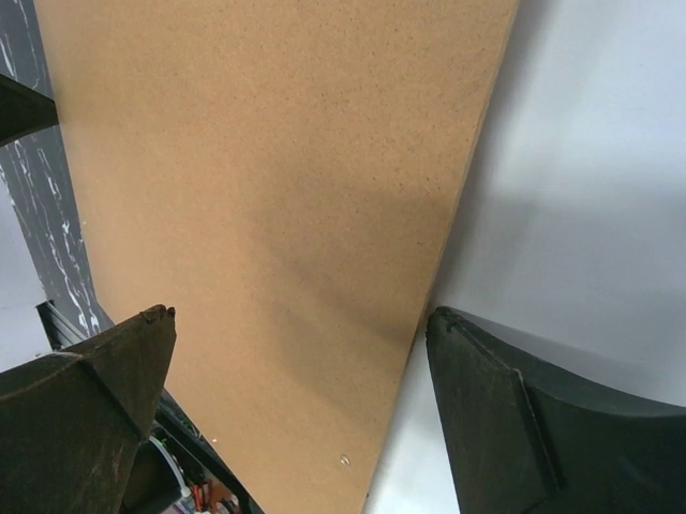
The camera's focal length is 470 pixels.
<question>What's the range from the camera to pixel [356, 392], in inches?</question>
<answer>Maybe 7.5 in.</answer>
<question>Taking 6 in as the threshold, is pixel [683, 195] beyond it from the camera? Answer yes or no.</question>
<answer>No.</answer>
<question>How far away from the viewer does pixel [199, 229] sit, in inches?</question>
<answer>It's about 9.0 in away.</answer>
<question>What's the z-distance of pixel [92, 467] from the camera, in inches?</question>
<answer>About 3.6 in.</answer>
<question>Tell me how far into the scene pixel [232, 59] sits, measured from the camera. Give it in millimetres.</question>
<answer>About 169 mm from the camera.</answer>
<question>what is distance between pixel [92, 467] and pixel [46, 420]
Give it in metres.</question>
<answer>About 0.022 m.</answer>
